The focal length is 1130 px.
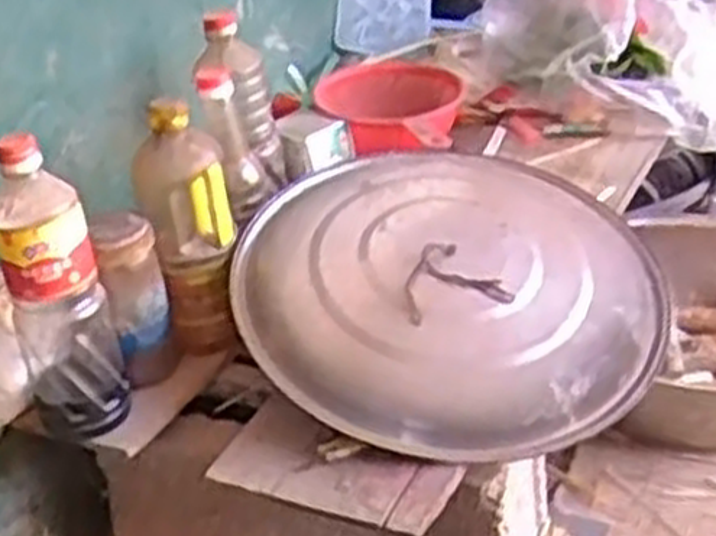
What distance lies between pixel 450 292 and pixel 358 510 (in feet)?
0.653

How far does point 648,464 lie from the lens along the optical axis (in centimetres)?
118.8

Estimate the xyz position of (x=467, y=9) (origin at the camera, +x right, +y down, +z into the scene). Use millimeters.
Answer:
(146, -344, 1496)

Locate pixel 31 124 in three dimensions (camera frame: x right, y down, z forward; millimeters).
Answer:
(-303, -133, 1028)

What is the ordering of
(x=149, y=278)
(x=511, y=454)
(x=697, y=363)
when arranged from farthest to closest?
(x=697, y=363) → (x=149, y=278) → (x=511, y=454)

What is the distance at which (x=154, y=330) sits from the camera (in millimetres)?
992

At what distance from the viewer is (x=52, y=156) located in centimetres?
105.1

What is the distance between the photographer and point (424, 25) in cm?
149.0

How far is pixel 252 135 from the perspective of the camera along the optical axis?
44.74 inches

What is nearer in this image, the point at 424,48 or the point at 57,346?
the point at 57,346

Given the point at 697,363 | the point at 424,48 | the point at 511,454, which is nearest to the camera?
the point at 511,454

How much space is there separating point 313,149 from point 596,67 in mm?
323

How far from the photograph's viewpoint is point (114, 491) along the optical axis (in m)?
1.058

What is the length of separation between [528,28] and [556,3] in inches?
1.86

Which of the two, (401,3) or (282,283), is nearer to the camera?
(282,283)

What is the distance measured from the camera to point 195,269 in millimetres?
1023

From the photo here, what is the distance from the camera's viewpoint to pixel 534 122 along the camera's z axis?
4.348 ft

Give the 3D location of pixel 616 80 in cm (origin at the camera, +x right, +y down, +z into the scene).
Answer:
(28.2, -20.6, 124.6)

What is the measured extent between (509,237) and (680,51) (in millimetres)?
418

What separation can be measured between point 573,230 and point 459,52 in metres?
0.476

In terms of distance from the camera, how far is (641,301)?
3.150 ft

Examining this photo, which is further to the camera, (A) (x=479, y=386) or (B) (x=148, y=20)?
(B) (x=148, y=20)

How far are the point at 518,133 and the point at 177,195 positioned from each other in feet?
1.607
